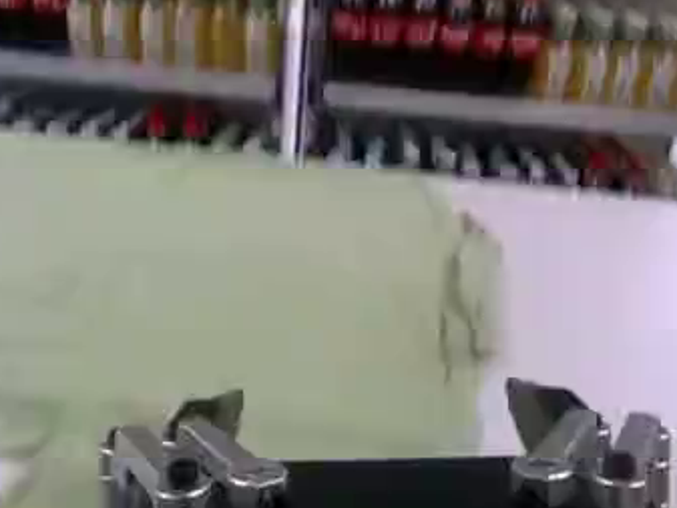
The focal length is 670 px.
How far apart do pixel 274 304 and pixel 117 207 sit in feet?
0.517

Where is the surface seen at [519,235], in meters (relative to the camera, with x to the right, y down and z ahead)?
(0.136, -0.014, 0.496)

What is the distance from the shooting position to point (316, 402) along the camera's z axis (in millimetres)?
312

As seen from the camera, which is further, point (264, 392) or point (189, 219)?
point (189, 219)

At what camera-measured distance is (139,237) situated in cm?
43.4

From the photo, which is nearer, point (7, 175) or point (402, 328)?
point (402, 328)

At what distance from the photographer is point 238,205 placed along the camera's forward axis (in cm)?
48.9

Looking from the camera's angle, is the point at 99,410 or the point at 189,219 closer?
the point at 99,410

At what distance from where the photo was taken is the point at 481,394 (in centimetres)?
32.8

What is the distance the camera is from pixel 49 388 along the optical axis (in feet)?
0.988

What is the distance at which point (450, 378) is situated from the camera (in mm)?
337

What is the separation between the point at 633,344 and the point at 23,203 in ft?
1.318

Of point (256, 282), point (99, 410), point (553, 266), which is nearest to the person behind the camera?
point (99, 410)

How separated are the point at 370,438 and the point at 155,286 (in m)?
0.163

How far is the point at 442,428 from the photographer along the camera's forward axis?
0.995 feet

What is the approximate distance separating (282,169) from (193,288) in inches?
7.75

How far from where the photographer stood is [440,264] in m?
0.443

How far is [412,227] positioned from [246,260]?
131mm

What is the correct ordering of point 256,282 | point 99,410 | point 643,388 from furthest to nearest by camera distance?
1. point 256,282
2. point 643,388
3. point 99,410

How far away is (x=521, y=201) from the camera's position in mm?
552

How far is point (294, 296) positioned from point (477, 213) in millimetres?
196

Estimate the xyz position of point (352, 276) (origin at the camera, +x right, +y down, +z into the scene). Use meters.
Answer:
(0.009, 0.014, 0.416)

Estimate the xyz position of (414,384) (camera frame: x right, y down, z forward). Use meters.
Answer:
(0.038, 0.065, 0.329)
